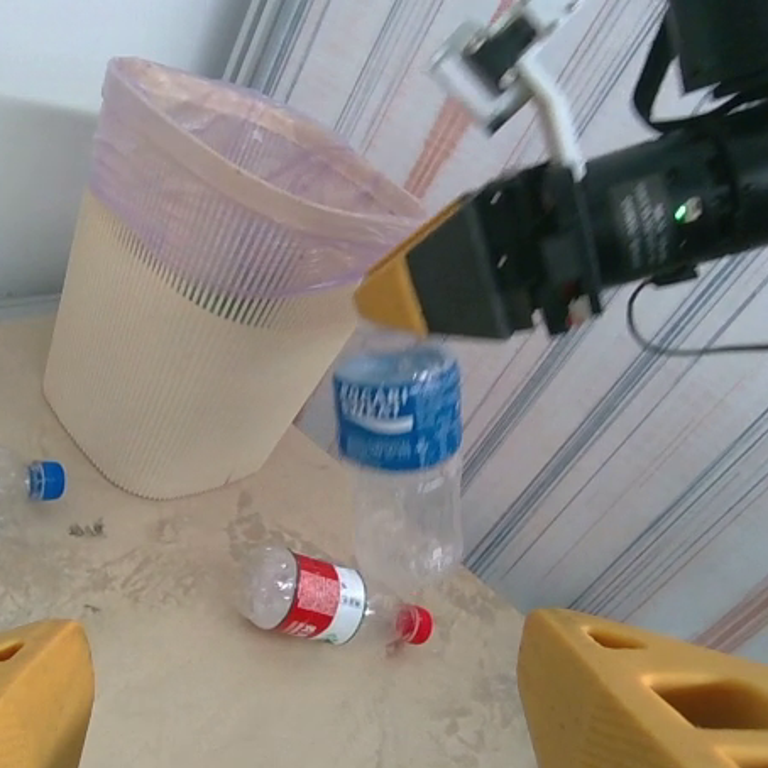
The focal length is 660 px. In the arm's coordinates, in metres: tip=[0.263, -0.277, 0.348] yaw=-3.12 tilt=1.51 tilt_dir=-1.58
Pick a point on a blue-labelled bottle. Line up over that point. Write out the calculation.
Blue-labelled bottle: pixel (396, 389)
Going straight down, the gripper lands: below the image
Offset right in the image ≈ 0.071 m
Offset up in the image ≈ 0.208 m
Image right, in the arm's axes = (cos(yaw), sin(yaw)) = (cos(-3.12), sin(-3.12)) = (-1.000, -0.022)
Image up, in the arm's axes = (-sin(yaw), cos(yaw)) = (0.022, -1.000)
Move = offset right × image right + offset up × image up = 0.071 × (-1.000, -0.022) + 0.208 × (0.022, -1.000) = (-0.066, -0.210) m
New position = tip + move = (0.263, -0.277) + (-0.066, -0.210) = (0.197, -0.487) m
Length of the move = √((-0.066)² + (-0.210)²) = 0.220 m
Already lined up (within 0.02 m)? 0.220 ≥ 0.02, so no
